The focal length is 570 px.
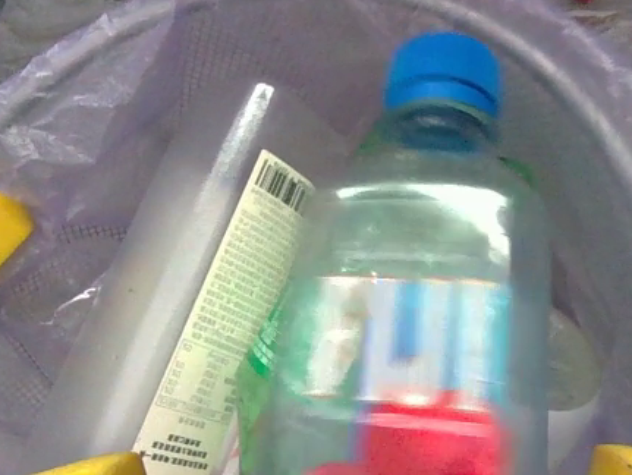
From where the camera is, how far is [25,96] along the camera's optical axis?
0.22 m

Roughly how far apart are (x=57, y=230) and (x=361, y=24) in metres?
0.14

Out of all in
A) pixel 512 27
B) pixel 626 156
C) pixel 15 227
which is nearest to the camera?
pixel 626 156

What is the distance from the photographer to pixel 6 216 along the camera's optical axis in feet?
0.72

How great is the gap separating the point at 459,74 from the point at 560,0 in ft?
1.36

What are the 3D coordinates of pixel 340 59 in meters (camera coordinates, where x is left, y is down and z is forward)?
(-0.009, -0.061, 0.200)

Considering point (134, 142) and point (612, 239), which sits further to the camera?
point (134, 142)

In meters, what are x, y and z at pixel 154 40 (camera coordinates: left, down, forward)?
(0.056, -0.069, 0.208)

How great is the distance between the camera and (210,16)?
205 mm

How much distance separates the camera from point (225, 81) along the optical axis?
0.709 feet

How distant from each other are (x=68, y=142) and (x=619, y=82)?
0.18 metres

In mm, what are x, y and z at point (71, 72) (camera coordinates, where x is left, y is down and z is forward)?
(87, -59, 214)

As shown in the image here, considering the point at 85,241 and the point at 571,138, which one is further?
the point at 85,241

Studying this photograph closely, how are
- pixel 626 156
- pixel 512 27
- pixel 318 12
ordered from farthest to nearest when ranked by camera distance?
1. pixel 318 12
2. pixel 512 27
3. pixel 626 156

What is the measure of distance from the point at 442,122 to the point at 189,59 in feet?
0.39

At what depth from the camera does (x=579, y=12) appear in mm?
464

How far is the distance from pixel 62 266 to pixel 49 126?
0.06 meters

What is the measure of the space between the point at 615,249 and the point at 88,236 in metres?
0.19

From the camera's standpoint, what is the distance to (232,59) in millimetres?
214

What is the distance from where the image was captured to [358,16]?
185mm

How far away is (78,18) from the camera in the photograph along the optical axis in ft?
2.21

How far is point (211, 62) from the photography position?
0.21m
